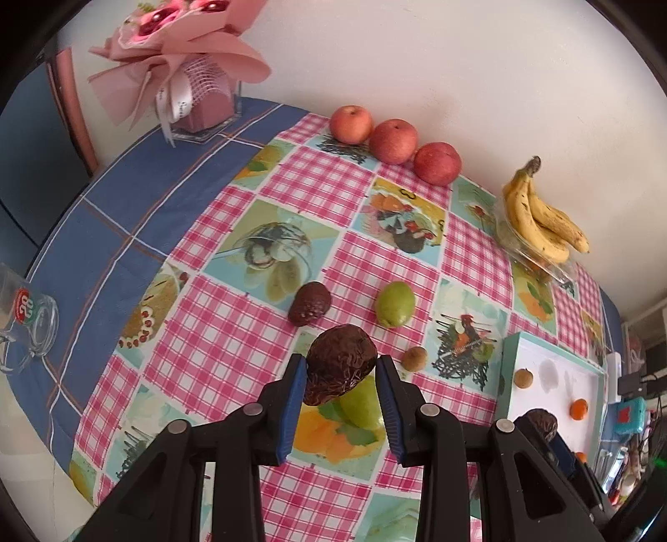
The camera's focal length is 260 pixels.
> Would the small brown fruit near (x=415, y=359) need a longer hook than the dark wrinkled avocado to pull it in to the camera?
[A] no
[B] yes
B
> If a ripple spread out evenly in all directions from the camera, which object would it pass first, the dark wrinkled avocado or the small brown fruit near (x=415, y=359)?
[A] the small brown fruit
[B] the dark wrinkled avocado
B
